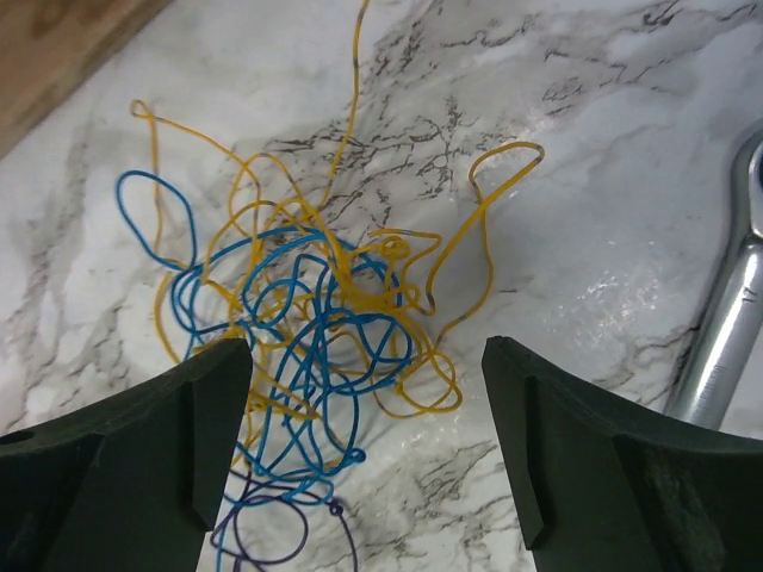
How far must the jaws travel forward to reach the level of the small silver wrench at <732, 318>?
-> 15 mm
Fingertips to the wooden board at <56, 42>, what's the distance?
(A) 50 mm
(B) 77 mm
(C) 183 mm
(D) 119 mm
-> (C) 183 mm
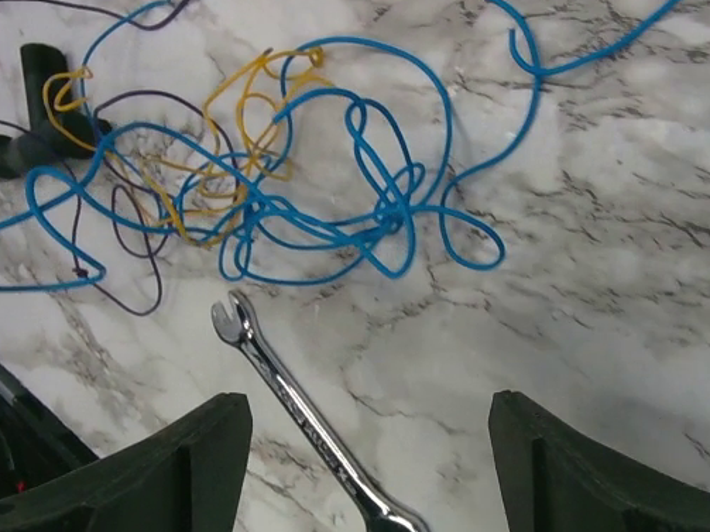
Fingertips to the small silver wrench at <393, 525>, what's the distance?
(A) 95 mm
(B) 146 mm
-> (A) 95 mm
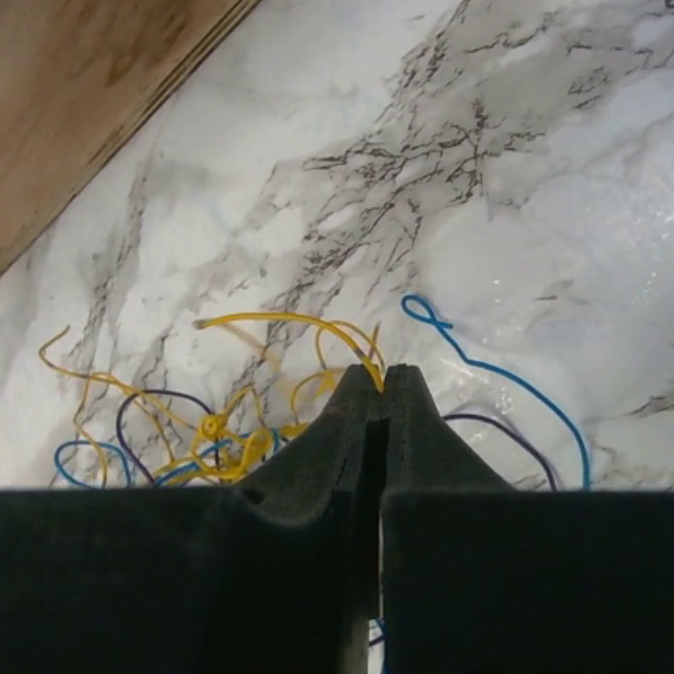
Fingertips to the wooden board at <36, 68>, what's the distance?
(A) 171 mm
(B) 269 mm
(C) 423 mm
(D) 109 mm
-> (B) 269 mm
